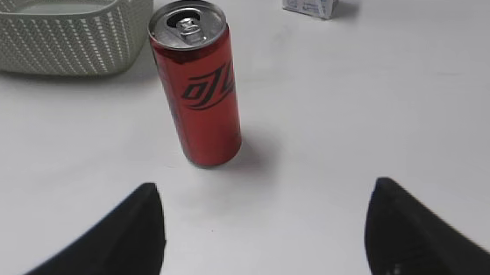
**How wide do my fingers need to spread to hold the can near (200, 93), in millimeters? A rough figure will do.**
The physical width of the can near (200, 93) comes out to 52mm.

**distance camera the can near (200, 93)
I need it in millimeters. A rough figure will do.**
The range from the camera to the can near (200, 93) is 312mm.

